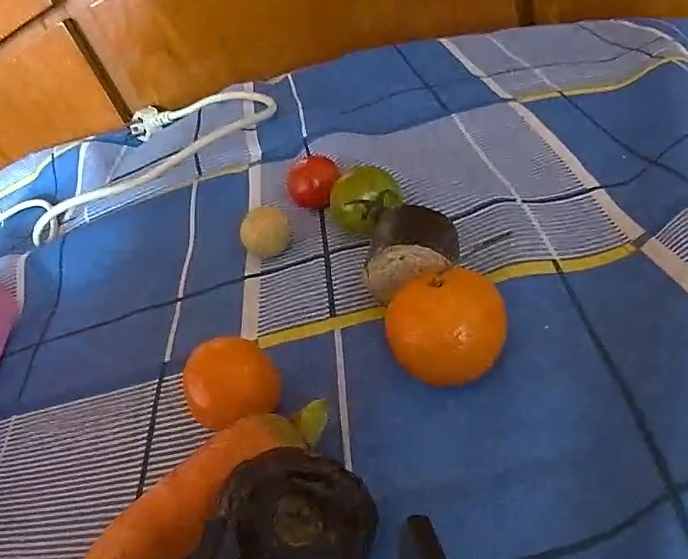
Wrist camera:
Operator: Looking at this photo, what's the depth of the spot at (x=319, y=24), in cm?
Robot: 43.4 cm
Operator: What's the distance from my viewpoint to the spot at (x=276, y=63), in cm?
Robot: 45.2 cm
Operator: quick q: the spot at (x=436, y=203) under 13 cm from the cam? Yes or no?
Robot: no
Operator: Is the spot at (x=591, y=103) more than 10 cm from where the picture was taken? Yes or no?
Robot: yes
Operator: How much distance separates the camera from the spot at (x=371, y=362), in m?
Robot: 0.187 m
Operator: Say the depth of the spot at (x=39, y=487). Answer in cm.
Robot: 18.3 cm
